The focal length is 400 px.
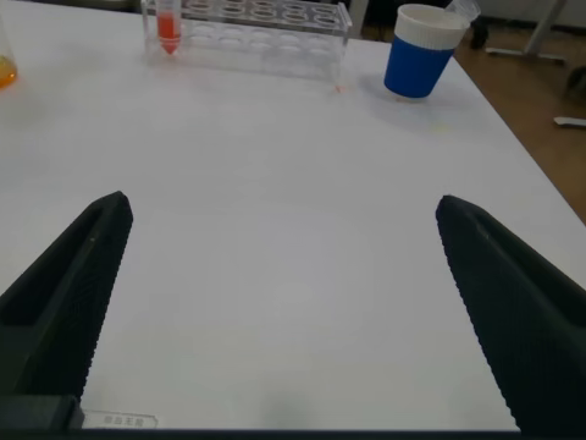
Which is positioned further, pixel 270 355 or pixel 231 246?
pixel 231 246

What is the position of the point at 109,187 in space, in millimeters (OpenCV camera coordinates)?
(-150, -27, 311)

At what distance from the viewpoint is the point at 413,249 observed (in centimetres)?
31.5

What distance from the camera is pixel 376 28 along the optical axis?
295.6 cm

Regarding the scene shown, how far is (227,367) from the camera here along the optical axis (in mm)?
223

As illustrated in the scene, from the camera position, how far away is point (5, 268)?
0.795 ft

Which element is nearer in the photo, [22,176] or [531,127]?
[22,176]

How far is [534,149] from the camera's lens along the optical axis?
6.451 ft

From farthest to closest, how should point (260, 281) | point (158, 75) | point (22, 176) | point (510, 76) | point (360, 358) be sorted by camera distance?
point (510, 76) → point (158, 75) → point (22, 176) → point (260, 281) → point (360, 358)

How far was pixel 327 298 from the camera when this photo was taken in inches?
10.60

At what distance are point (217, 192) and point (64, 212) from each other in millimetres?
120

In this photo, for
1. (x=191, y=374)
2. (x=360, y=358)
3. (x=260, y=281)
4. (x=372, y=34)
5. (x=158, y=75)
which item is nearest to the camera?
(x=191, y=374)

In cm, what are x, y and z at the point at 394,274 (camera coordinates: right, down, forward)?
(7.3, 3.9, 29.5)

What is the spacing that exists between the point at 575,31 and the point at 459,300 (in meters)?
4.178

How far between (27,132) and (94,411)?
278 millimetres

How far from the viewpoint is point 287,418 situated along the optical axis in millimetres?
209

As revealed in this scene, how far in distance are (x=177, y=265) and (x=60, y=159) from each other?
0.161 metres

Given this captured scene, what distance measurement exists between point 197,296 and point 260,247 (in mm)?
62

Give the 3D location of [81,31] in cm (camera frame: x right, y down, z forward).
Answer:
(-29.5, -26.3, 52.4)

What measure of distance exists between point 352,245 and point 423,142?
0.185 metres

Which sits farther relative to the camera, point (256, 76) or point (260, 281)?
point (256, 76)

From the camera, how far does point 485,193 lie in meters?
0.384

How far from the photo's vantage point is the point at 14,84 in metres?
0.401
